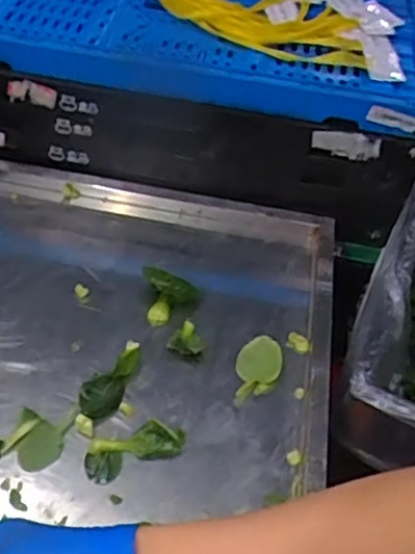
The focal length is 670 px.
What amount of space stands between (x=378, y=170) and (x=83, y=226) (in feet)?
1.214

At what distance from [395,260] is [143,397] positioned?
1.168 feet

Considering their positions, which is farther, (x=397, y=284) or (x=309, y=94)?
(x=397, y=284)

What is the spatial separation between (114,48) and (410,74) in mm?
323

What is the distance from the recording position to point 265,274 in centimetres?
89.4

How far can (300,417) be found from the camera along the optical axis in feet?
2.116

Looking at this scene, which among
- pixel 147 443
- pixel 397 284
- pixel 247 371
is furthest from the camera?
pixel 397 284

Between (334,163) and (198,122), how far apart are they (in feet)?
0.518

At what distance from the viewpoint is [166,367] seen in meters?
0.670

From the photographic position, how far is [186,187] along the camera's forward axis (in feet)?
2.614

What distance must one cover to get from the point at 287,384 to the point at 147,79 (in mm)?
349

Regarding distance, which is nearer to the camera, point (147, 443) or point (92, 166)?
point (147, 443)

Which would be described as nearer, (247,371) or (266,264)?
(247,371)

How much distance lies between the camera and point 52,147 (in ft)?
2.585

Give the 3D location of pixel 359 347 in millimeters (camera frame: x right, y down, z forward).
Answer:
(158, 73, 712)

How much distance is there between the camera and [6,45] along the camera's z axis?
2.311ft

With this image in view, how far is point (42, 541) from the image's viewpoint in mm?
442

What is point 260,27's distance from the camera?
0.742 meters

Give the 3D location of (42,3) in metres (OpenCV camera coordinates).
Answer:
(-0.200, -0.331, 0.781)

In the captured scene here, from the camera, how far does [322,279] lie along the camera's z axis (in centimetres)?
88.7

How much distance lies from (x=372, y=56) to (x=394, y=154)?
111 millimetres

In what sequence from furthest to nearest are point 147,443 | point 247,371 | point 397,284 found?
point 397,284 > point 247,371 > point 147,443

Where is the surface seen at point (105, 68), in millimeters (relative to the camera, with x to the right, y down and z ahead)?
(-109, -224, 700)
